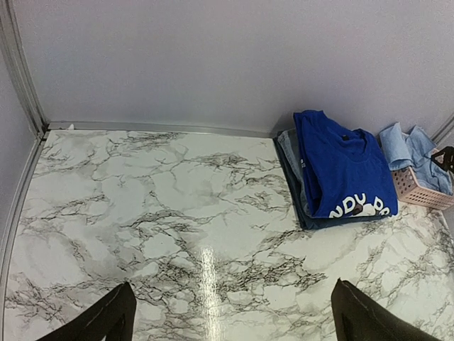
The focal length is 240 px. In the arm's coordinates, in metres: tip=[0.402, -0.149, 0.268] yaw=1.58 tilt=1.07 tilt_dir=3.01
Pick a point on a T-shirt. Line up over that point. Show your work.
T-shirt: at (347, 177)
Going straight down, the gripper lands at: (191, 316)
Offset right in the picture: about 0.266 m
Offset up in the picture: about 0.225 m
Picture right, in the arm's axes = (cos(yaw), sin(yaw)) = (cos(1.58), sin(1.58)) = (-0.009, 1.000)
Picture up, in the arm's axes = (-sin(yaw), cos(yaw)) = (-1.000, -0.009)
Move = offset right * picture right + offset up * picture up = 0.266 * (-0.009, 1.000) + 0.225 * (-1.000, -0.009) = (-0.227, 0.264) m
New position = tip + move = (0.402, -0.149) + (-0.227, 0.264) = (0.175, 0.115) m
Distance to move = sqrt((-0.227)^2 + 0.264^2) = 0.348 m
Lined up before the move (within 0.02 m)? 0.348 >= 0.02, so no
